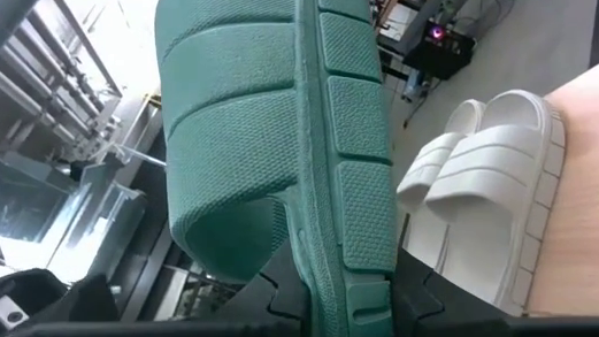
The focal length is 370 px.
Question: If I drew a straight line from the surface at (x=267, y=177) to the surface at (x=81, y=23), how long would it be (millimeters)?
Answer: 3358 millimeters

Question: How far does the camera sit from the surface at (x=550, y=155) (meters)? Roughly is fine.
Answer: 0.28 meters

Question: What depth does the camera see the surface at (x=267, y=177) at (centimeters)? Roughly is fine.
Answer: 8 centimeters

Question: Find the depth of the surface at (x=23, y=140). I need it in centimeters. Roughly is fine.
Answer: 267 centimeters

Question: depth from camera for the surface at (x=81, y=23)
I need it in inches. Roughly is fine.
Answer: 111 inches

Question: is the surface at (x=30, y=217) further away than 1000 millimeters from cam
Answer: yes

